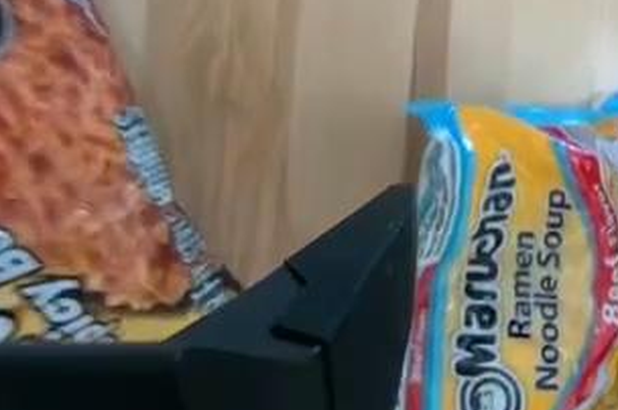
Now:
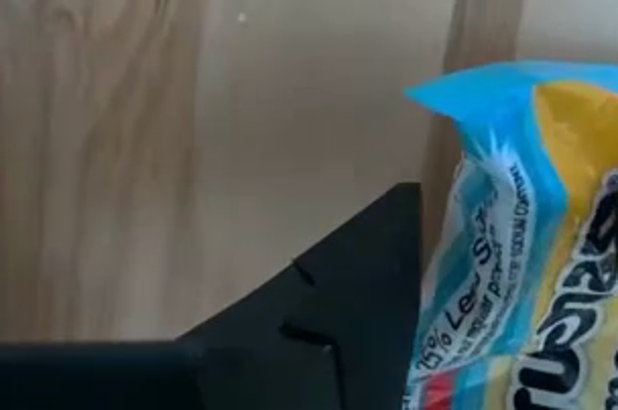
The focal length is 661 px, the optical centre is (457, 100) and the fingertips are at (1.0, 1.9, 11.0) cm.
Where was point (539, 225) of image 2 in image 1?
[464, 172]
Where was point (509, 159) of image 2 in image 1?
[448, 138]
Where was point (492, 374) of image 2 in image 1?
[448, 271]
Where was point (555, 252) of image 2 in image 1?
[475, 189]
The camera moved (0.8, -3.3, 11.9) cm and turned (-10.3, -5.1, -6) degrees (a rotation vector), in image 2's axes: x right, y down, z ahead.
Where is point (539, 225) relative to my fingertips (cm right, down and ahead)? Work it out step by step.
In image 1: (464, 172)
Lens distortion: small
With the camera's turn undone = (464, 172) rotated by (10.3, 5.1, 6) degrees = (522, 56)
Parallax in y = 56 - 225 = -169 px
Pixels from centre = 56 - 100 = -44 px
Depth = (focal length * move down - pixels from centre * move ahead) / parallax = (661 * (-3.3) - (-44) * 11.9) / (-169) = (-2181.3 - (-523.6)) / (-169) = -1657.7 / (-169) = 9.8 cm
Right of the camera = (x - centre x) * depth / focal length = (539 - 457) * 9.8 / 661 = 1.2 cm
Down from the camera = (y - centre y) * depth / focal length = (225 - 100) * 9.8 / 661 = 1.9 cm
Offset = (right, down, depth) - fingertips = (1.2, 1.9, 9.8) - (1.0, 1.9, 11.0) = (0.2, 0.0, -1.2) cm
If I closed now, would that point be between the fingertips? yes
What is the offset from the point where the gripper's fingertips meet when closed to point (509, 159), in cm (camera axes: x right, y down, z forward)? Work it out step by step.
In image 1: (448, 138)
Lens distortion: small
With the camera's turn undone = (448, 138) rotated by (10.3, 5.1, 6) degrees = (509, 21)
Parallax in y = 21 - 159 = -138 px
Pixels from centre = 21 - 100 = -79 px
Depth = (focal length * move down - pixels from centre * move ahead) / parallax = (661 * (-3.3) - (-79) * 11.9) / (-138) = (-2181.3 - (-940.1)) / (-138) = -1241.2 / (-138) = 9.0 cm
Right of the camera = (x - centre x) * depth / focal length = (509 - 457) * 9.0 / 661 = 0.7 cm
Down from the camera = (y - centre y) * depth / focal length = (159 - 100) * 9.0 / 661 = 0.8 cm
Offset = (right, down, depth) - fingertips = (0.7, 0.8, 9.0) - (1.0, 1.9, 11.0) = (-0.3, -1.1, -2.0) cm
If I closed now, would that point be between the fingertips? maybe
